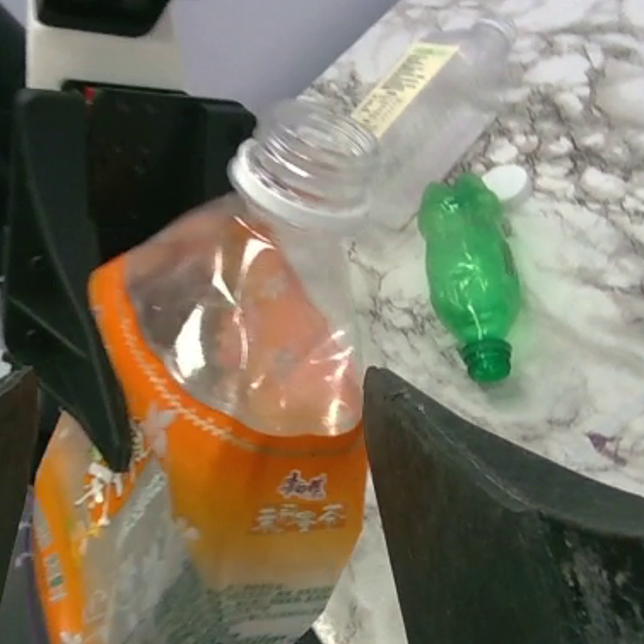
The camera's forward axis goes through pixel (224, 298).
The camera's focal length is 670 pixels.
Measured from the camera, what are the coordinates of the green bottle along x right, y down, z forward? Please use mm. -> [168, -8, 445]
